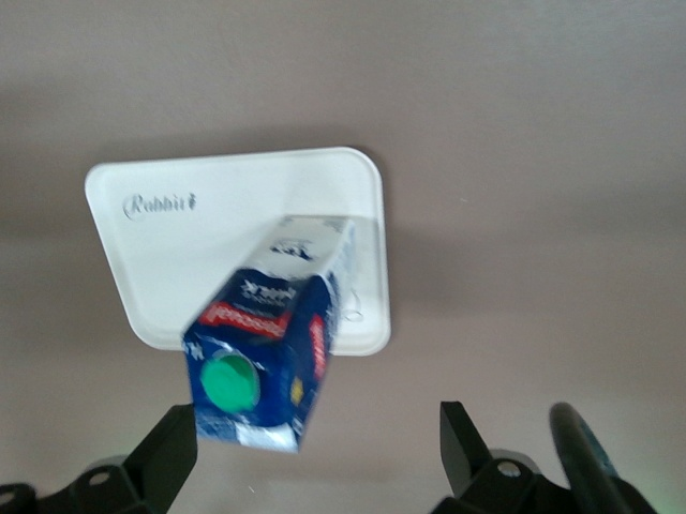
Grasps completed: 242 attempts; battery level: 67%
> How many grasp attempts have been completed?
242 attempts
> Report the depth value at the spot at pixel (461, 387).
0.454 m
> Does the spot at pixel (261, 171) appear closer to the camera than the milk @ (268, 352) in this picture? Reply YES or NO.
NO
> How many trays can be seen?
There is one tray.
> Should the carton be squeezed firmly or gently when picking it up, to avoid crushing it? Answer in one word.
Gently
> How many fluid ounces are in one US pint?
There are 16 US fluid ounces in one US pint.
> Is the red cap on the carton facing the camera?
The cap facing the camera is green, not red.
